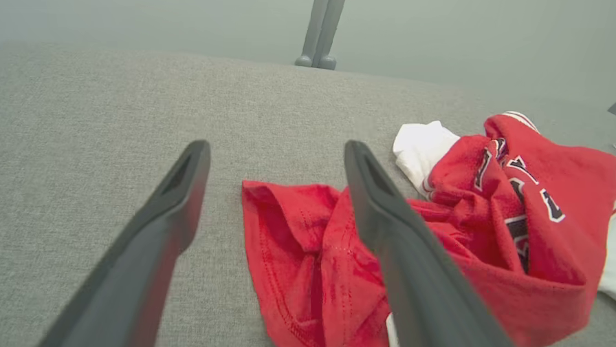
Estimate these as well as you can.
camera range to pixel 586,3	0.81 meters
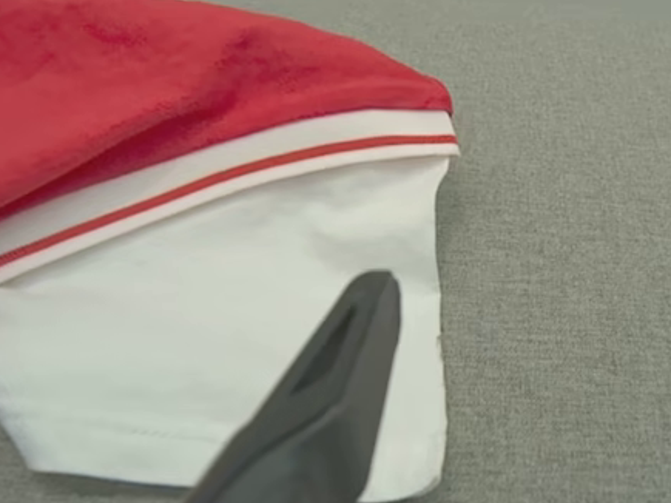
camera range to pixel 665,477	0.19 meters
